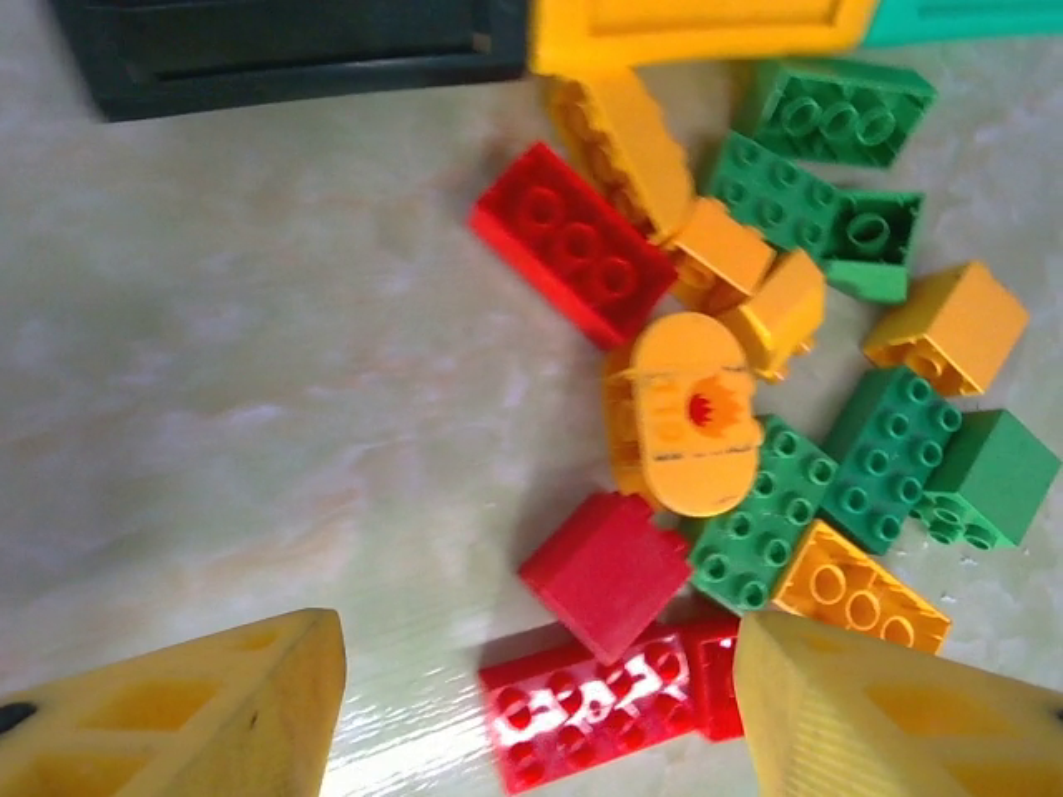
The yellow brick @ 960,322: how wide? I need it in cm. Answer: 4.0 cm
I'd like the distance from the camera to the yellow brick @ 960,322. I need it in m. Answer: 0.229 m
